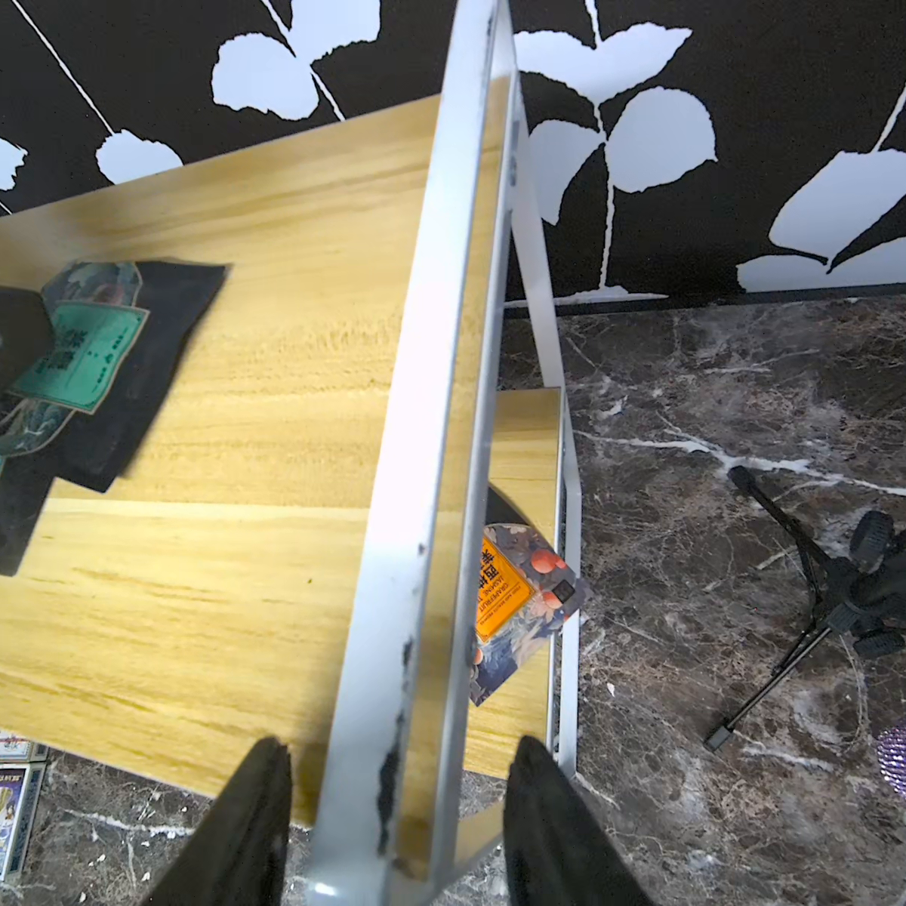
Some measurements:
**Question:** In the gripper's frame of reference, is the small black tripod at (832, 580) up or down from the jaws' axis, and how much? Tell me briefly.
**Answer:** Go 0.102 m down.

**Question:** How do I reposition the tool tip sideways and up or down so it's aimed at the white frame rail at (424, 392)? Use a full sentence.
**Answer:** Relative to where the gripper currently aims, the white frame rail at (424, 392) lies 0.006 m to the right and 0.057 m up.

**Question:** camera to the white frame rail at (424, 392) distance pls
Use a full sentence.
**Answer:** The depth of the white frame rail at (424, 392) is 0.093 m.

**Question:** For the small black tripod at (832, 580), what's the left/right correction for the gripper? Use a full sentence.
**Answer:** The left/right gap between the gripper fingers and the small black tripod at (832, 580) measures 0.259 m to the right.

